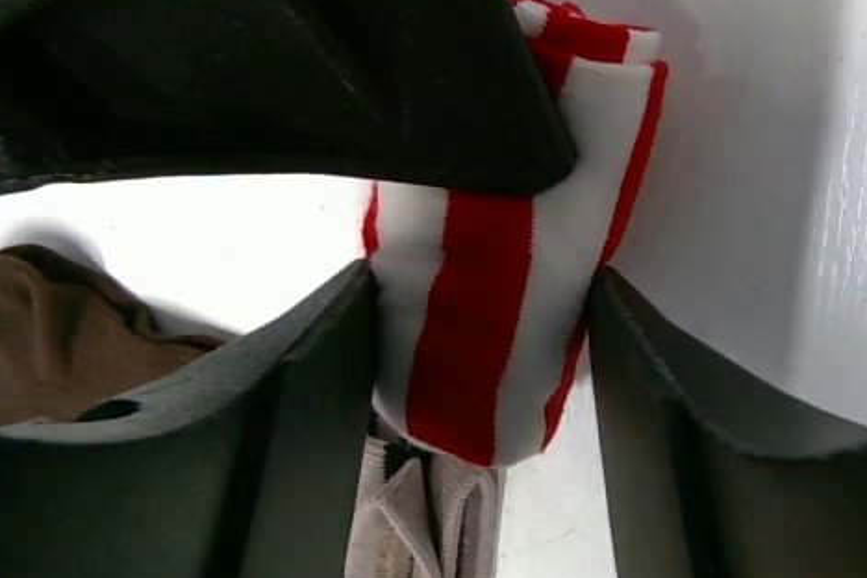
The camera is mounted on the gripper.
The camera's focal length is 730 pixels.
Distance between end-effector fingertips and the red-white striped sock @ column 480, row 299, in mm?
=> 19
